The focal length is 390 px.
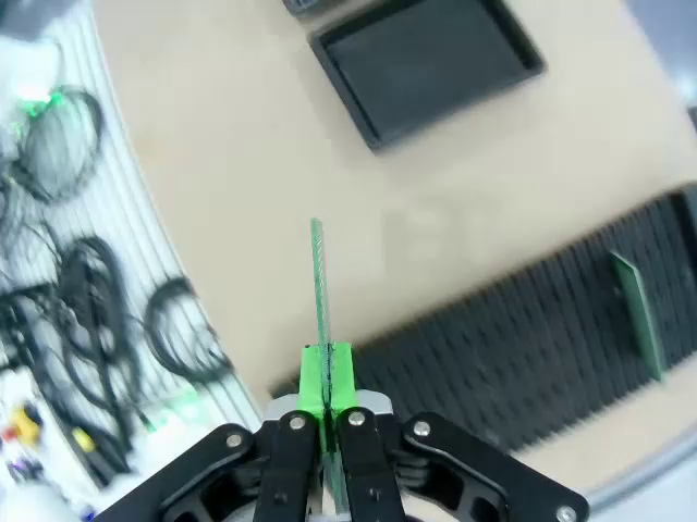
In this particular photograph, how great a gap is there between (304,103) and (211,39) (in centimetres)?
14.7

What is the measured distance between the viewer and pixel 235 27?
0.371 meters

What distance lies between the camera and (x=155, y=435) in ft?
1.896

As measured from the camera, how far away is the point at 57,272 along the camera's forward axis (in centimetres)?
60.5

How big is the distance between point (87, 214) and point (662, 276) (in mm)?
857

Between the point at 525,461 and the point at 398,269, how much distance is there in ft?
0.859

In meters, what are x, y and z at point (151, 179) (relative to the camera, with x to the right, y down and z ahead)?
(-0.231, -0.106, 0.415)

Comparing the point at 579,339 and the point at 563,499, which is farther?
the point at 579,339

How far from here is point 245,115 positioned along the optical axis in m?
0.384

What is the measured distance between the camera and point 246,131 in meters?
0.387

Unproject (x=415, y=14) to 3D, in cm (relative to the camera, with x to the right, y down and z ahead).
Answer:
(6.6, -25.7, 33.5)

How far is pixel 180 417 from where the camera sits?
0.601 metres

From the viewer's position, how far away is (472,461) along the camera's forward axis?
0.084 metres

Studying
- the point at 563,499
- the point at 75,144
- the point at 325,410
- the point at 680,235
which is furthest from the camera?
the point at 75,144

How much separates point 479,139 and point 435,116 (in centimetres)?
5.4

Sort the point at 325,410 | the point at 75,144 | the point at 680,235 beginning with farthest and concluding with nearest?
the point at 75,144
the point at 680,235
the point at 325,410

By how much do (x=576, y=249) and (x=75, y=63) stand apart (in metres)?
0.877

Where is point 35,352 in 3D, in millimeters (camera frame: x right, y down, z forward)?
(-674, 176, 644)

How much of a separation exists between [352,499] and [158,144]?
44.7 centimetres

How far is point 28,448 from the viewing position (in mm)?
638

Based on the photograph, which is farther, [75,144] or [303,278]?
[75,144]

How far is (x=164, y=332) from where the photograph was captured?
0.602 metres

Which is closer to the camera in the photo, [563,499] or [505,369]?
[563,499]
